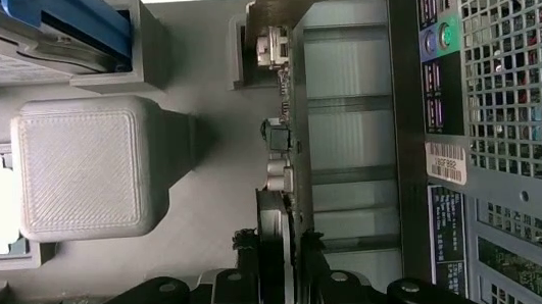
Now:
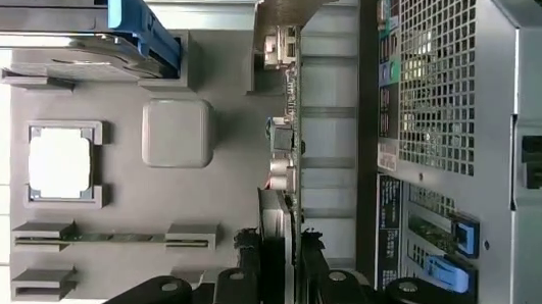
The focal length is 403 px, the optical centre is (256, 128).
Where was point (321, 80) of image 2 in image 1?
[335, 61]
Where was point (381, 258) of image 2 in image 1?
hidden
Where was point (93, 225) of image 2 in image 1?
[34, 289]
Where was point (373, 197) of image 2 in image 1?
[423, 218]
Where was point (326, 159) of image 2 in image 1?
[352, 170]
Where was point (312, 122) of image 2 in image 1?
[327, 120]
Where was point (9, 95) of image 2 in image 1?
out of view
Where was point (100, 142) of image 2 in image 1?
hidden
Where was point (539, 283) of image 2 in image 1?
out of view
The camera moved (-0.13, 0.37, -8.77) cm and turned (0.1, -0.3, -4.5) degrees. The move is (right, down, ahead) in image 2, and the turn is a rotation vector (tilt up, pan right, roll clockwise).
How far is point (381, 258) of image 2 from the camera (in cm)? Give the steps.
In image 1: hidden, so can't triangulate
Depth by eye: about 29.8 cm
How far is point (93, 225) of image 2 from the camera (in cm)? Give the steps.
In image 1: (34, 289)
Lens distortion: small
Without the rotation = (34, 289) rotated by (-0.1, 0.3, 4.5) degrees = (25, 272)
Shift in x = 25 - 93 = -68 px
Pixels from centre = 25 - 256 = -231 px
Depth = (focal length * move right - pixels from centre * move ahead) / shift = (403 * (-0.13) - (-231) * (-8.77)) / (-68) = (-52.39 - 2025.87) / (-68) = -2078.26 / (-68) = 30.6 cm
